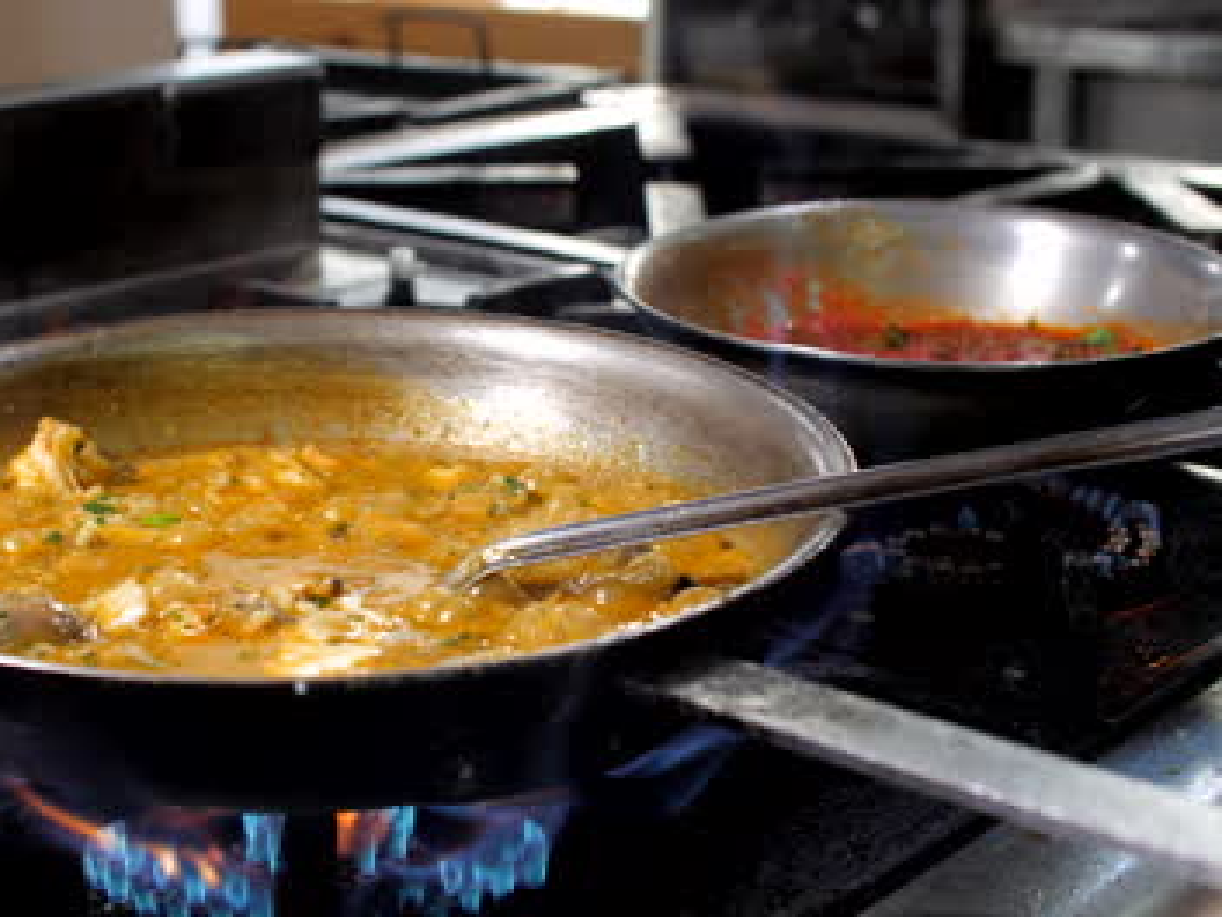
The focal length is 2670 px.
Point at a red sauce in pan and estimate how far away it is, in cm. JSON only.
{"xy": [932, 331], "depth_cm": 80.6}
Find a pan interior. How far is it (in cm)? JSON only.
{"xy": [279, 397], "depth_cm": 69.4}
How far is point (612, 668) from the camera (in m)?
0.495
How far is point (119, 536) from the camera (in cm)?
63.2
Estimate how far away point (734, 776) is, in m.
0.576
